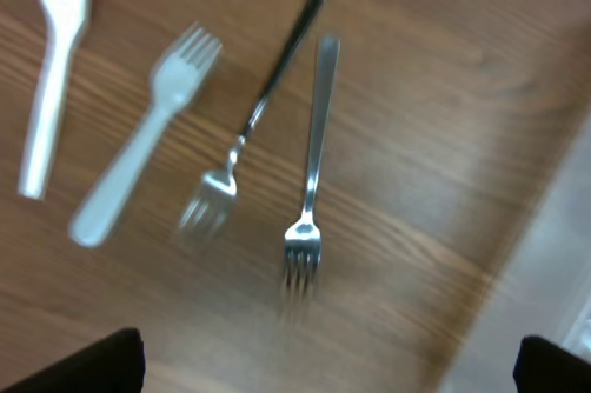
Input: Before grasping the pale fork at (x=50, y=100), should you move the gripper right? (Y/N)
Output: N
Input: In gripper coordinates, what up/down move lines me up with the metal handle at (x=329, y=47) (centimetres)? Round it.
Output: up by 6 centimetres
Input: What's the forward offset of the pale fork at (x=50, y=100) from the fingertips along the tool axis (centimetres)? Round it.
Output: 18 centimetres
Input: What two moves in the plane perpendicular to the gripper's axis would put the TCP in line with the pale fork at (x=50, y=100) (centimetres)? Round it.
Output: left by 18 centimetres, up by 3 centimetres
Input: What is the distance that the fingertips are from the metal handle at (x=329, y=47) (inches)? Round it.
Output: 8 inches
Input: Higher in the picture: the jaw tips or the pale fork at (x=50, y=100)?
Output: the pale fork at (x=50, y=100)
